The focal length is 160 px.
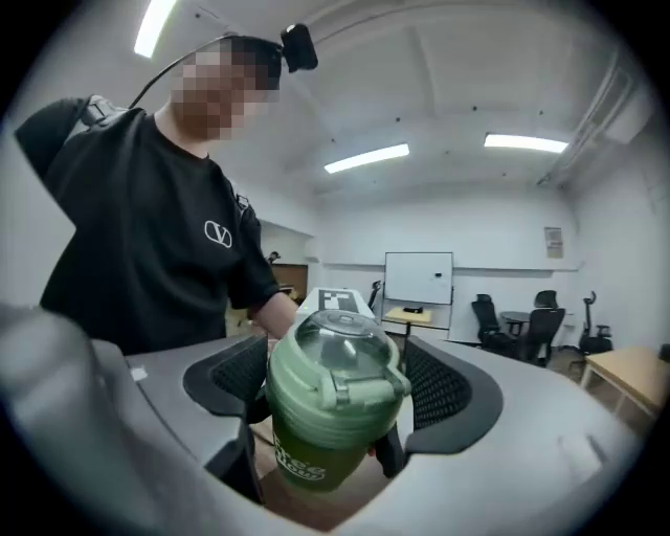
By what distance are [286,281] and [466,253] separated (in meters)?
3.975

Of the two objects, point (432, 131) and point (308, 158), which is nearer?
point (432, 131)

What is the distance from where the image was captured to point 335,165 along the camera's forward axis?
7.082 ft

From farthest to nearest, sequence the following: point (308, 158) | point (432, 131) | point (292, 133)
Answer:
1. point (308, 158)
2. point (292, 133)
3. point (432, 131)

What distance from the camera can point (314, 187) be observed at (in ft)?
12.305

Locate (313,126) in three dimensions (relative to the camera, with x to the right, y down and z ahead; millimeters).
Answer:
(-312, -2118, 2029)

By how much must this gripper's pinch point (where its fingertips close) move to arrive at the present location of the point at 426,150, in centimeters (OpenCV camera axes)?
(155.6, -189.3, 197.6)

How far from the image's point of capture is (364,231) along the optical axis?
3417 mm

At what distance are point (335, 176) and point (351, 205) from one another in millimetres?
776

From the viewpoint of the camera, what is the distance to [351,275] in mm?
3554

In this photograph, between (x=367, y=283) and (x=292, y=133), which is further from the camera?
(x=367, y=283)

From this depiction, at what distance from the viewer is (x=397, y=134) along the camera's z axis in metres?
1.956

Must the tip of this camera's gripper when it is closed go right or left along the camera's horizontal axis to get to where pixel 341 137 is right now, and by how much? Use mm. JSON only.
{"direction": "right", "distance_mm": 145}

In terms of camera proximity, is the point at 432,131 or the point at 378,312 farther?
the point at 378,312

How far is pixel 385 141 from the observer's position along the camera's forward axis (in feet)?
7.028

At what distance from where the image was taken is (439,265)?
8.064ft

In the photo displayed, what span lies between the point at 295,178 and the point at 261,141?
115.5cm

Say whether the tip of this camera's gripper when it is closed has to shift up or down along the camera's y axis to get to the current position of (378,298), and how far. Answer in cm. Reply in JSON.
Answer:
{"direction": "down", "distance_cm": 71.5}

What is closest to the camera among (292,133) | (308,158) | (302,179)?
(292,133)

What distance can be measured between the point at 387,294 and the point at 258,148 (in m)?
3.795

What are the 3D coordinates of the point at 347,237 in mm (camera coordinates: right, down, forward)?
(317, -554, 3645)

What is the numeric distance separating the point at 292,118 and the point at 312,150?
28.42 inches

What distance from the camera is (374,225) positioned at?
3307 millimetres

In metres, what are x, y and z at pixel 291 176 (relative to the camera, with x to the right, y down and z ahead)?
(-0.947, -1.910, 3.265)

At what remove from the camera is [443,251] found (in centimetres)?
255.1

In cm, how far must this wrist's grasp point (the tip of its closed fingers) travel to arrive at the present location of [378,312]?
322.1

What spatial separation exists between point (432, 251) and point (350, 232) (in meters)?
1.813
